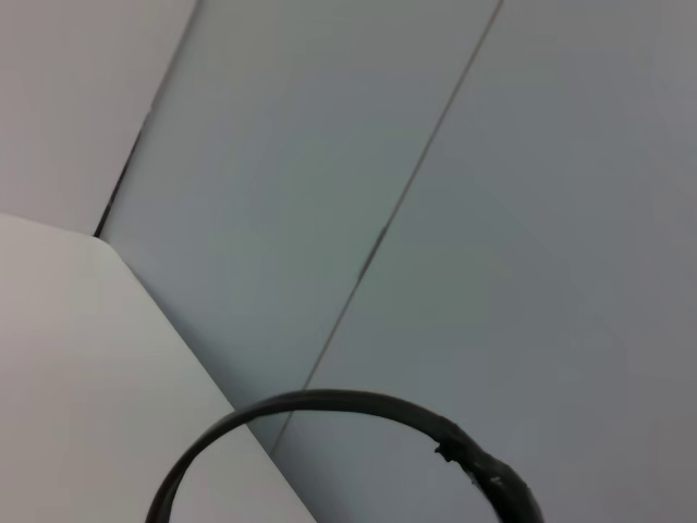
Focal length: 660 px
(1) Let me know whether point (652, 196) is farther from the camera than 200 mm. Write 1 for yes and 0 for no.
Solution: 1
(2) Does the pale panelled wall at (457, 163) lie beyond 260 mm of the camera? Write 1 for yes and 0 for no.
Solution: 1
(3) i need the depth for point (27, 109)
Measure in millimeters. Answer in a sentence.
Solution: The camera sees point (27, 109) at a depth of 690 mm.
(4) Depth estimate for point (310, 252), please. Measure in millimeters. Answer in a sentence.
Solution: The distance from the camera to point (310, 252) comes out to 569 mm.
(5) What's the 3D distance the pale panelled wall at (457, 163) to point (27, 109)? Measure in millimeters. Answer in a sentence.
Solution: The segment joining the pale panelled wall at (457, 163) and point (27, 109) has a length of 473 mm.
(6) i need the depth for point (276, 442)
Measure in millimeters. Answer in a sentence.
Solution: Point (276, 442) is at a depth of 558 mm.
